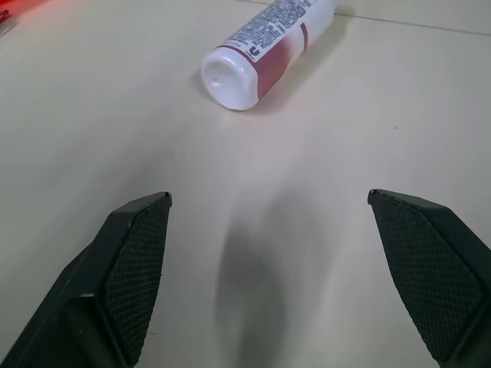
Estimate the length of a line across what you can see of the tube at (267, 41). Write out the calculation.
True size ~ 3.6 cm
Endpoints: (248, 22), (290, 65)
Size in the image = sqrt((290 - 248)**2 + (65 - 22)**2) = 60 px
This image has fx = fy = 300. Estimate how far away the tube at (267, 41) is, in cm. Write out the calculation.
Depth = focal length * true size / size in the image = 300 * 3.6 / 60 = 18.0 cm
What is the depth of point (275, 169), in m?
0.164
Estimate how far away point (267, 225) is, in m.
0.144
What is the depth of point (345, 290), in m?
0.125
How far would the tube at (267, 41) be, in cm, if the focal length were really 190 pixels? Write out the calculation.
Depth = focal length * true size / size in the image = 190 * 3.6 / 60 = 11.4 cm
